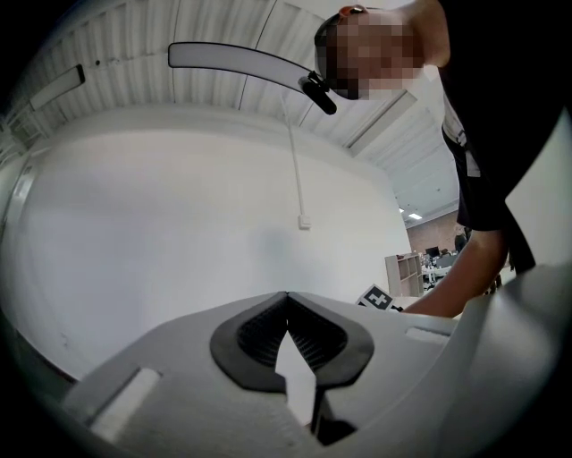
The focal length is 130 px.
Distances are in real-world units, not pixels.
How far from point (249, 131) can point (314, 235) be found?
4.019 ft

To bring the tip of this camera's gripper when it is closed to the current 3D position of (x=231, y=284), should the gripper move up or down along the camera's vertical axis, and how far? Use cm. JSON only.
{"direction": "down", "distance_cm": 27.4}

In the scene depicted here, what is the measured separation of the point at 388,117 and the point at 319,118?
1.006 m

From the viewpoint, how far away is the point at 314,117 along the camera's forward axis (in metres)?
1.497

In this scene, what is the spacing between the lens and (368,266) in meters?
1.209

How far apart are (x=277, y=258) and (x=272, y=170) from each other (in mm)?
755

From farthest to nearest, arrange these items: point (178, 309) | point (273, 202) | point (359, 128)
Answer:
point (359, 128)
point (273, 202)
point (178, 309)

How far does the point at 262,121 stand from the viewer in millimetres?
1353

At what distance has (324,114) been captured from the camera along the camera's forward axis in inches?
56.75

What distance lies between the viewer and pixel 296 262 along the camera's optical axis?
35.95 inches

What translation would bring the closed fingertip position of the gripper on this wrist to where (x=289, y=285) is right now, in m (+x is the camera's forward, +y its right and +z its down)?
(0.726, 0.004, 0.330)

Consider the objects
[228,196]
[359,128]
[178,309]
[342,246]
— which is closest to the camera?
[178,309]

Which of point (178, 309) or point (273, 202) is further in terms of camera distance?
point (273, 202)

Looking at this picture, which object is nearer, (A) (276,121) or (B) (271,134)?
(B) (271,134)

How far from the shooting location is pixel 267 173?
1.090 m

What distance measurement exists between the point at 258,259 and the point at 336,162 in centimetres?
157.5

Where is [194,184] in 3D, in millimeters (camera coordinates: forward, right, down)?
(809, -648, -296)

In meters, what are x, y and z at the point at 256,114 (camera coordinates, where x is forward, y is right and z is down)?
(1.362, -0.387, -1.390)

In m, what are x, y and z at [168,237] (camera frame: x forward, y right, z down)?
(0.645, -0.703, 0.062)

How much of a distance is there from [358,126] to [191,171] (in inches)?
87.30

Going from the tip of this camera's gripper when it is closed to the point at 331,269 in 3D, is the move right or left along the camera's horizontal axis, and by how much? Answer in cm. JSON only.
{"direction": "right", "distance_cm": 33.8}

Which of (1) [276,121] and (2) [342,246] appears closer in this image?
(2) [342,246]

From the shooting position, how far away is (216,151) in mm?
970

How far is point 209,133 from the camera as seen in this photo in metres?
1.005

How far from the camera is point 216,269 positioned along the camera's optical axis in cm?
70.3

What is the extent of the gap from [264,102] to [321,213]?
149.6cm

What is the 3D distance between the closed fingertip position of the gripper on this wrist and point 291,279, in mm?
805
